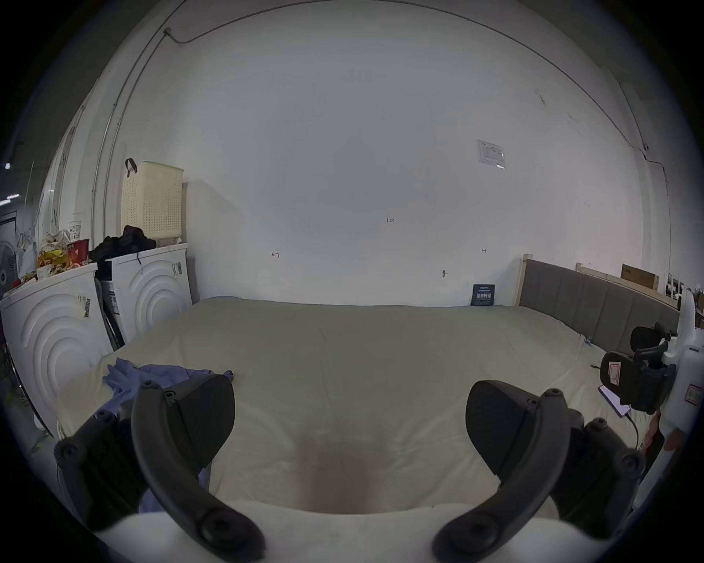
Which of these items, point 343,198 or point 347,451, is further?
point 343,198

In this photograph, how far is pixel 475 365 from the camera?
1.798 feet

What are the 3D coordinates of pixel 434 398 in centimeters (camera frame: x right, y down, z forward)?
(20.2, 28.6, 43.7)

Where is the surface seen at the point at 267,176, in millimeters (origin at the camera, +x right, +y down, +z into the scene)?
(-491, -608, 1033)

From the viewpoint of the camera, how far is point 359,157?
100.7 cm

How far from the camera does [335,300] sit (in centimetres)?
118.5

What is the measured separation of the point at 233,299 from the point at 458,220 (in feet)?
4.557

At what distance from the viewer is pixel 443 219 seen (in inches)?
42.24

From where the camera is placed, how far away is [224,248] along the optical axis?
1.128 meters

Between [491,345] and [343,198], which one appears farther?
[343,198]

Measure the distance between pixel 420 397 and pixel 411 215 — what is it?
36.17 inches

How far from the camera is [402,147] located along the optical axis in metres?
0.985

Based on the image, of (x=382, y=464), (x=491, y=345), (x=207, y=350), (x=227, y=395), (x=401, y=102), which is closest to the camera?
(x=227, y=395)

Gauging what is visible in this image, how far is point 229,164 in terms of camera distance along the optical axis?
1.009 m

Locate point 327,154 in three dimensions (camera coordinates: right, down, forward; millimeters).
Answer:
(-140, -707, 1004)

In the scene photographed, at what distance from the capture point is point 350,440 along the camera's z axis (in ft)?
1.075

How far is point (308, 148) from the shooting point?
0.995 meters

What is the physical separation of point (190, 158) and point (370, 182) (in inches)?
49.65

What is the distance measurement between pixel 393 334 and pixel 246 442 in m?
0.624

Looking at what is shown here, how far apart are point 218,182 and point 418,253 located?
51.24 inches

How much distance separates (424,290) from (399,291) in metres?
0.148

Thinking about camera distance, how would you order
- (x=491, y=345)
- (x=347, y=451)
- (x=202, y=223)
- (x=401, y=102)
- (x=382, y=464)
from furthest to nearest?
(x=202, y=223) → (x=401, y=102) → (x=491, y=345) → (x=347, y=451) → (x=382, y=464)

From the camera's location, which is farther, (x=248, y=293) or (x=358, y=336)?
(x=248, y=293)
